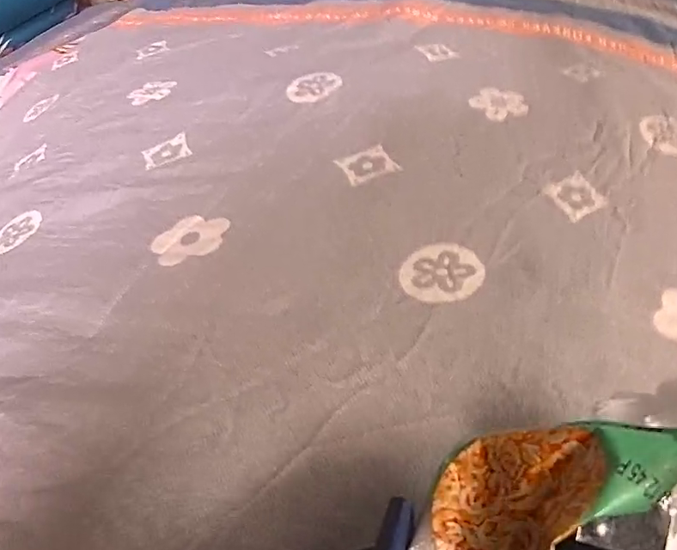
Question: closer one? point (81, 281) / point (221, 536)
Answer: Point (221, 536)

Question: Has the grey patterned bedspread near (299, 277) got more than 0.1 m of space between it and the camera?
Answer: Yep

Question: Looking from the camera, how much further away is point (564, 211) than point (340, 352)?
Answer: 0.063 m

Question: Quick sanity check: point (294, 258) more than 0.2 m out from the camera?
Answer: Yep

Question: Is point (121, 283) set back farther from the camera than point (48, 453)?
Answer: Yep

